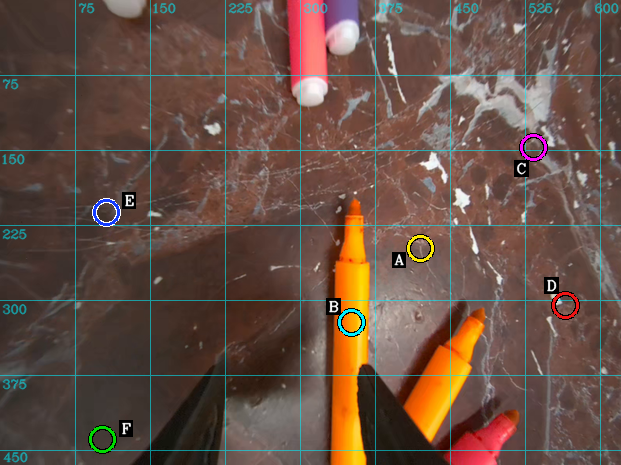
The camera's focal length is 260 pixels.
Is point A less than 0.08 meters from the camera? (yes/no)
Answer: No.
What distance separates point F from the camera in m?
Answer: 0.101 meters.
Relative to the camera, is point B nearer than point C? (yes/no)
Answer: Yes.
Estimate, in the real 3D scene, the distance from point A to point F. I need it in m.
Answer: 0.161 meters.
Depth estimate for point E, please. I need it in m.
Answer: 0.100 meters.
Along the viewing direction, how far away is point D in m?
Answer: 0.162 meters.
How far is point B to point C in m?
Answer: 0.139 meters.
